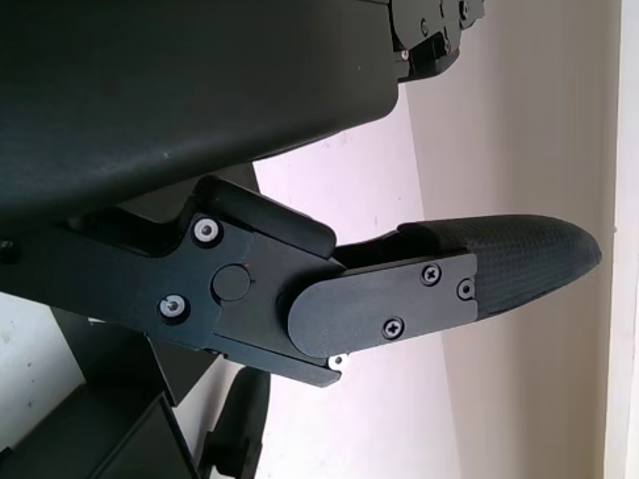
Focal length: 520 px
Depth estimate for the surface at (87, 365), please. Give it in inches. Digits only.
7.3
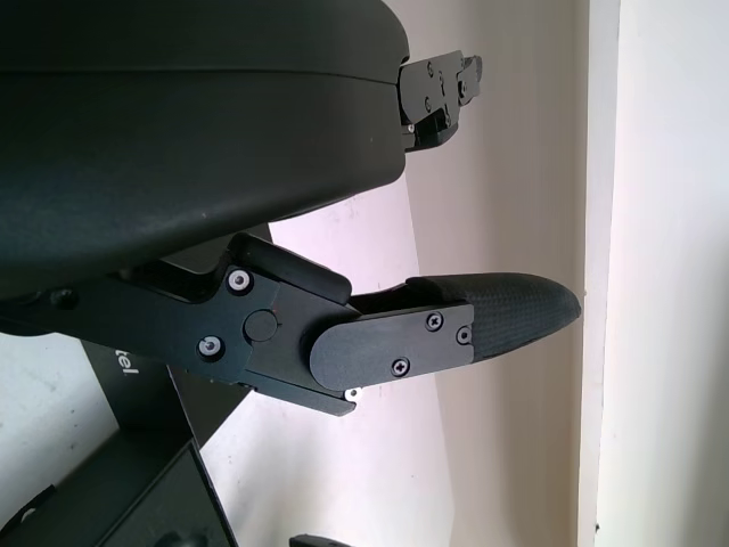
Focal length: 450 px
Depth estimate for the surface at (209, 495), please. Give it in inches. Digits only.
7.0
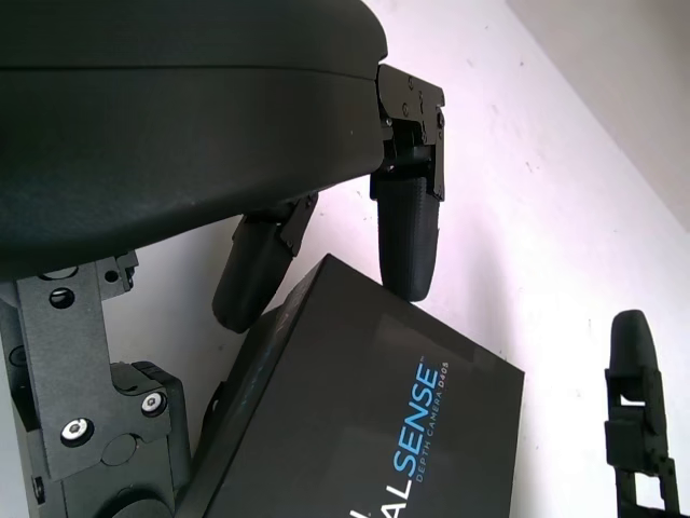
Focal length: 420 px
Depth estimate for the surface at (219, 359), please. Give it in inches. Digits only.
6.9
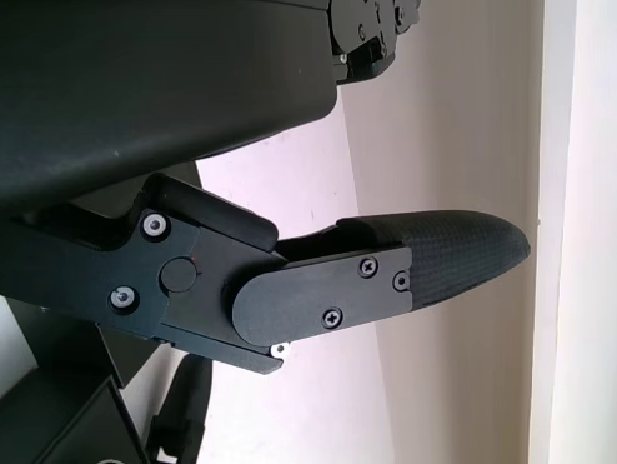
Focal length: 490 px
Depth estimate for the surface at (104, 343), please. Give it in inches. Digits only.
6.9
